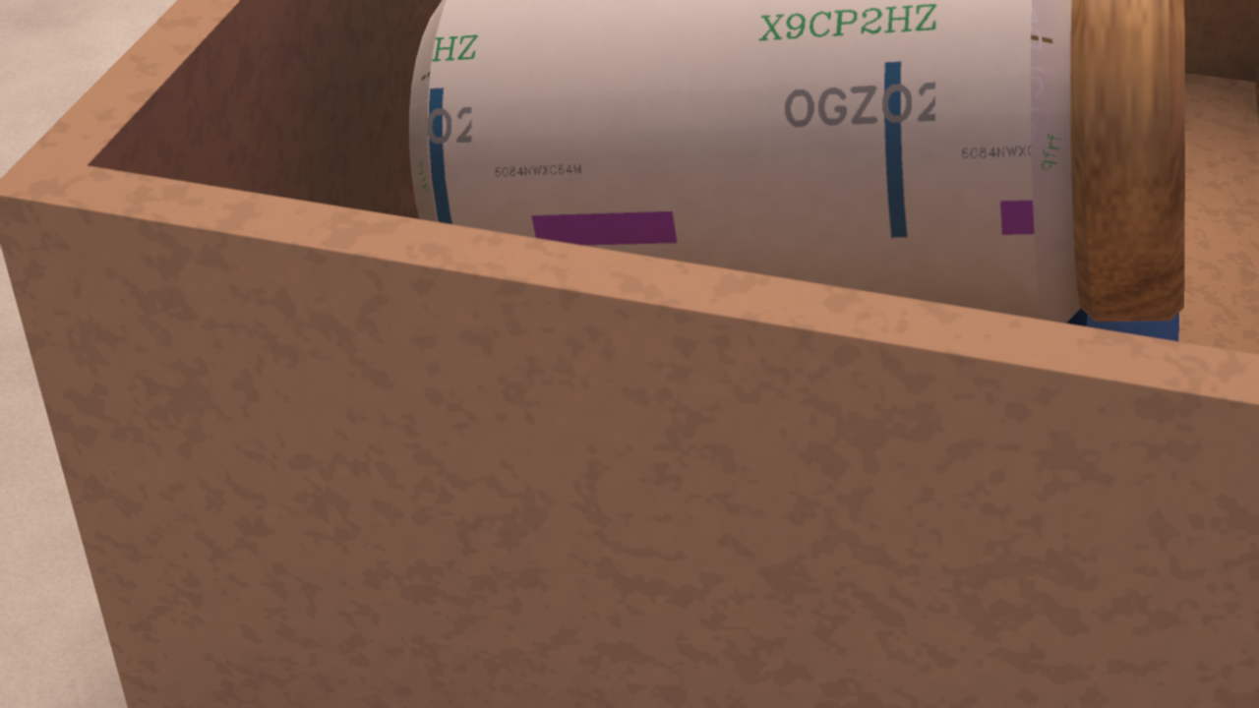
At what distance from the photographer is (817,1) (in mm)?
240

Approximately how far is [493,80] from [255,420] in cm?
6.7

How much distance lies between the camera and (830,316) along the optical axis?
0.621 feet

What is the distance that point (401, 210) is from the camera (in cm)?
33.3

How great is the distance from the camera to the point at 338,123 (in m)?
0.292

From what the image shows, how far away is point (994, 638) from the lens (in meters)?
0.210

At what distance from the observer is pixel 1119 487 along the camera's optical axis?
7.49 inches

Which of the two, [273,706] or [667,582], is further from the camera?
[273,706]

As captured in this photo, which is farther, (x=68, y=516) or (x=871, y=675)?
(x=68, y=516)

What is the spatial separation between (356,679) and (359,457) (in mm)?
47

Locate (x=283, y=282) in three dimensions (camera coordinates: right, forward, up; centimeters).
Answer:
(-4.2, 20.3, 0.9)

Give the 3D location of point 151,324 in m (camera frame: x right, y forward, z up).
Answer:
(-0.061, 0.213, 0.004)

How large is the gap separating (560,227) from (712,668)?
71 millimetres

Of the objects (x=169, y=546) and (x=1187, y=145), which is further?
(x=1187, y=145)

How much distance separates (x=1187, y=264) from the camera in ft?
1.304

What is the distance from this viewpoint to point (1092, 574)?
0.200 meters

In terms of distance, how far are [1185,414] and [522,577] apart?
0.090m

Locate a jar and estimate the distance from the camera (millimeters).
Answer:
(826, 141), 236 millimeters
